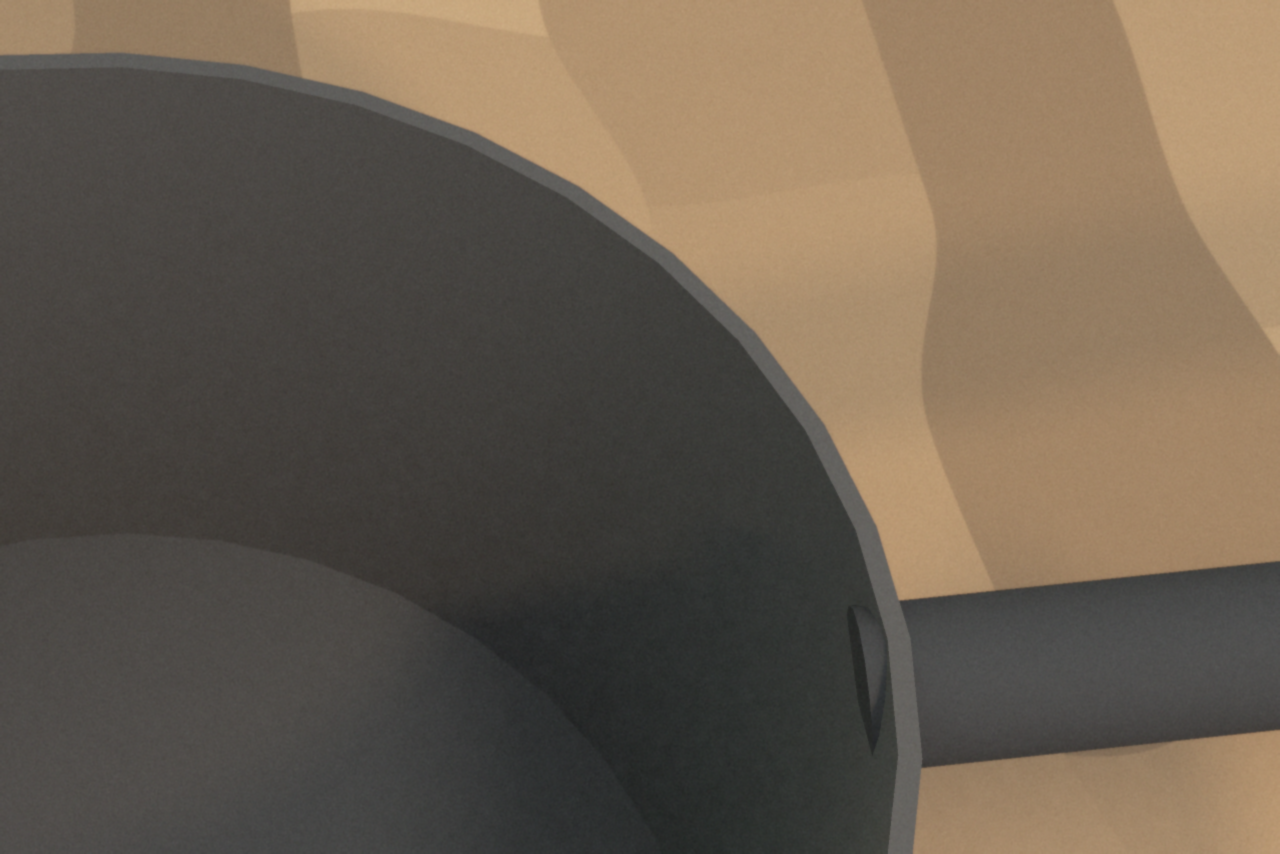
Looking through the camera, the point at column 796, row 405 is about 33.5 cm away.
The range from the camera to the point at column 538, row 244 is 36.1 cm.
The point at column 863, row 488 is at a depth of 47.5 cm.
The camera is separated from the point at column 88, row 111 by 35.9 cm.
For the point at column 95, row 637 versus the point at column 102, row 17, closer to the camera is the point at column 95, row 637.
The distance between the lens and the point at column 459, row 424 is 39.8 cm.
